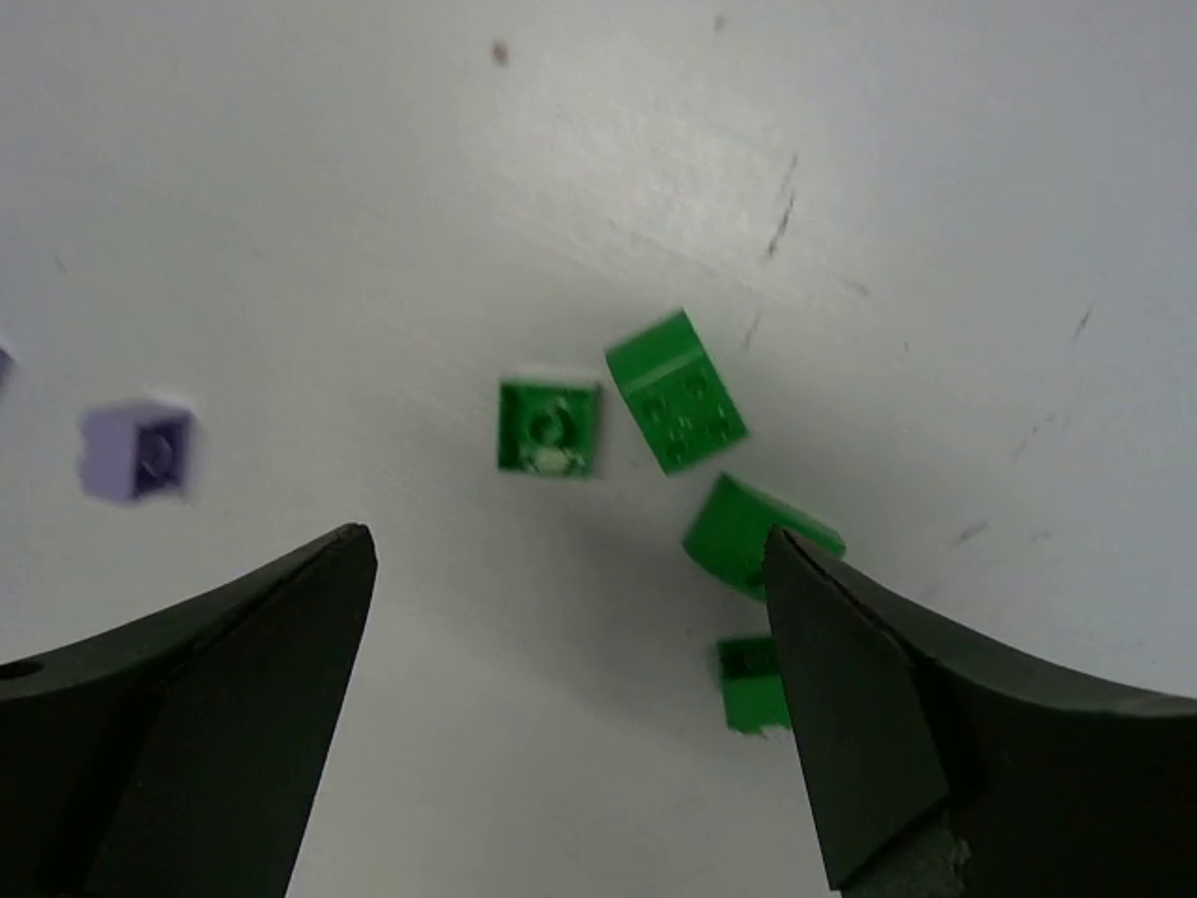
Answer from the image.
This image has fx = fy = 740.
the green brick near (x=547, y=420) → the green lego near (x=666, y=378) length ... 4.3 cm.
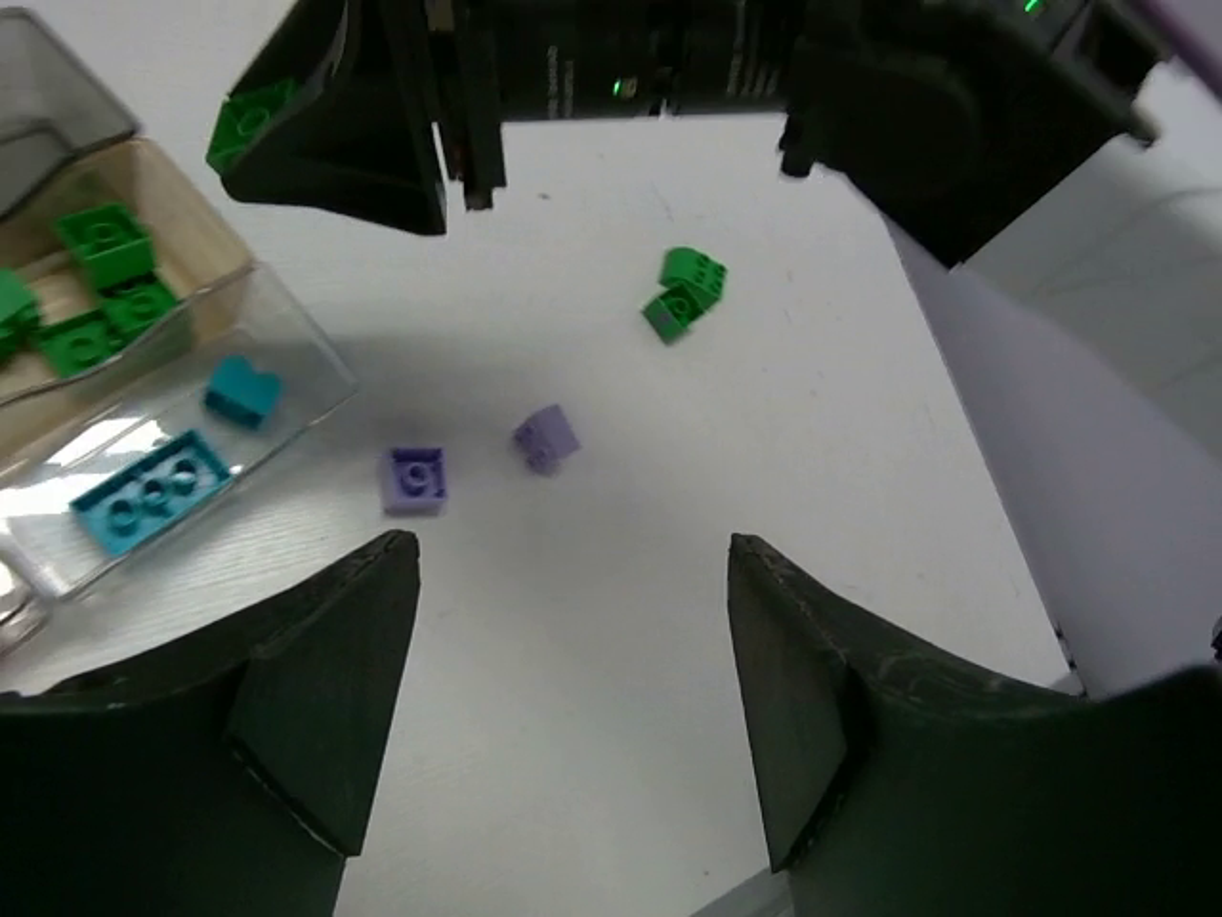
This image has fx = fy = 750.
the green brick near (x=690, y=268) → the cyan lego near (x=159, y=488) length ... 39.0 cm.
